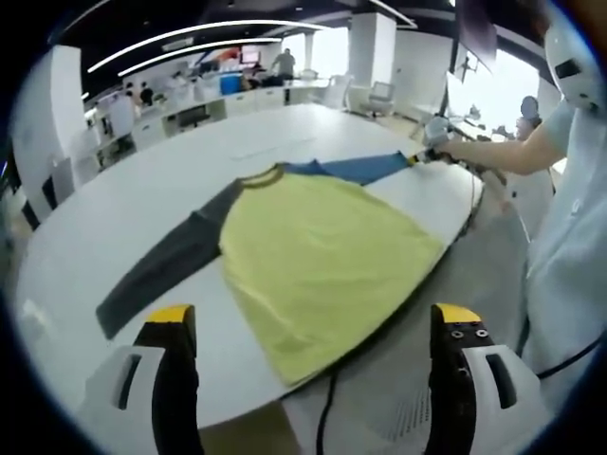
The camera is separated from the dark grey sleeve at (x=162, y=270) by 11.1 inches.
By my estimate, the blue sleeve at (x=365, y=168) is 21.7 inches from the camera.
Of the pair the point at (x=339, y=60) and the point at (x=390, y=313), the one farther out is the point at (x=339, y=60).
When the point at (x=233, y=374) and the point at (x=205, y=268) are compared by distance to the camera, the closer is the point at (x=233, y=374).
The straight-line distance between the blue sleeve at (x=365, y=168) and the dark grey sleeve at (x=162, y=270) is 21.9 inches.
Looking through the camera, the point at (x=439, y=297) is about 10.8 inches away.
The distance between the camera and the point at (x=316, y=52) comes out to 197.2 inches.
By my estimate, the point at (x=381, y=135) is 31.6 inches from the camera.
